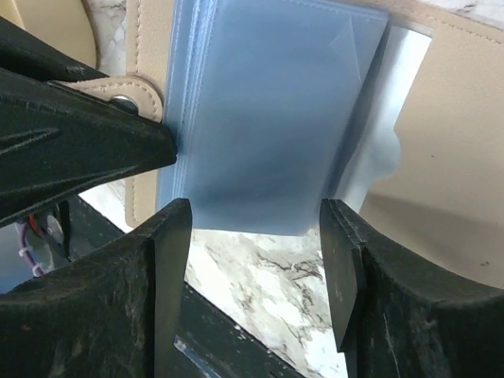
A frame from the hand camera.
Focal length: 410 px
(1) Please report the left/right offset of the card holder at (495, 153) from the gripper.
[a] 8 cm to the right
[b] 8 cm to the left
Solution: a
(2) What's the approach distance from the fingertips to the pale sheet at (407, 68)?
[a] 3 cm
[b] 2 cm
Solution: a
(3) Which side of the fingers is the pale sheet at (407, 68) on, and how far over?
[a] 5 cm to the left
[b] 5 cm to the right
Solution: b
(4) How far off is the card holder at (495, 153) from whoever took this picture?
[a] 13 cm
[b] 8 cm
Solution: a
